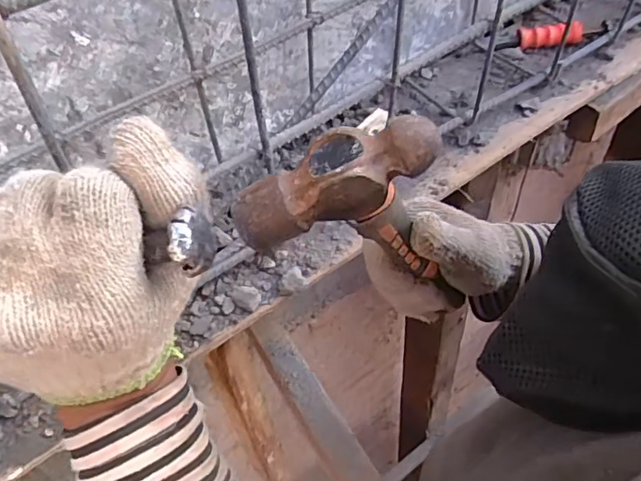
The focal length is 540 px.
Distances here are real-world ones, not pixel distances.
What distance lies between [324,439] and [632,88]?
63.2 cm

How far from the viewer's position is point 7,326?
0.18m

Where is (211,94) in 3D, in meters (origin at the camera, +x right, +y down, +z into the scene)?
(-0.120, -0.160, 0.598)

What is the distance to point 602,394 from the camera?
23.6 centimetres

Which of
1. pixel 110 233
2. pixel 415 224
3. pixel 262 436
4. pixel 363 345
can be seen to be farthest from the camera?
pixel 363 345

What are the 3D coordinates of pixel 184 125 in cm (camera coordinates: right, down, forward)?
(-15.1, -12.8, 60.3)

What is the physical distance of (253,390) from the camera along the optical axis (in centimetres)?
88.8

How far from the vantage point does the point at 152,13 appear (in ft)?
1.66

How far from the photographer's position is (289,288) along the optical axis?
561mm

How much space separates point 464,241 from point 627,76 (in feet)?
1.84

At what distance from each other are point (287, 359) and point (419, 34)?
46.6 centimetres

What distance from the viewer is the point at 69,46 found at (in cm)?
48.1

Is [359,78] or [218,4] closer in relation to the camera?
[218,4]

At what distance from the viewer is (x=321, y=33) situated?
2.127 feet

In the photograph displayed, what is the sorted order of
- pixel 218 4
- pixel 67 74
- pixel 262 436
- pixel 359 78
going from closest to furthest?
pixel 67 74 → pixel 218 4 → pixel 359 78 → pixel 262 436

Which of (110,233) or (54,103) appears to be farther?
(54,103)

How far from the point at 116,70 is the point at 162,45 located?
0.05m

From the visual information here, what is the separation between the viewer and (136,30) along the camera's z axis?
20.00 inches

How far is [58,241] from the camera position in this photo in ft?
0.59

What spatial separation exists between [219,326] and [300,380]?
0.492 ft

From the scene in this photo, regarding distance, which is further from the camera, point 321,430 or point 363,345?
point 363,345

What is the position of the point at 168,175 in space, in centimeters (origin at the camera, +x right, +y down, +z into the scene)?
(-5.6, -2.4, 19.8)

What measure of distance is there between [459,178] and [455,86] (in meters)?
0.18
